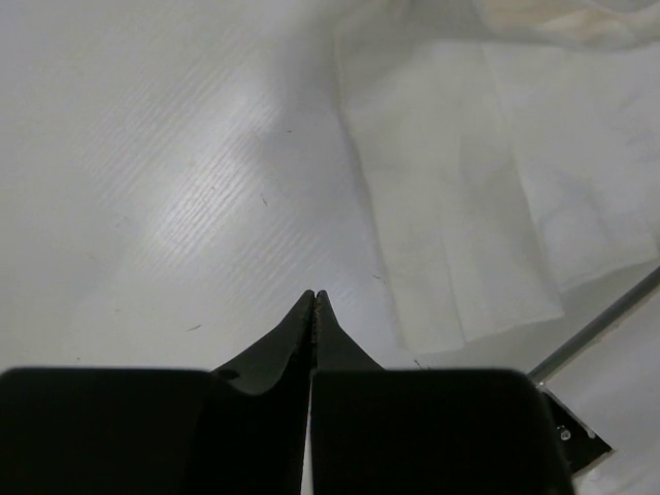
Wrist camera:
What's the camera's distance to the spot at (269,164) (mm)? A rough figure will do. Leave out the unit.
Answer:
274
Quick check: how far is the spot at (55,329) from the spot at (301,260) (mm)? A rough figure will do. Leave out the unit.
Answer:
193
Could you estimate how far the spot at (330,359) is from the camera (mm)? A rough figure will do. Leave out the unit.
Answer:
85
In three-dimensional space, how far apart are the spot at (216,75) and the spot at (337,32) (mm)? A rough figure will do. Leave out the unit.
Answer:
80
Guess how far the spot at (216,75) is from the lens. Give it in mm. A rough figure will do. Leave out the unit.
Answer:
252
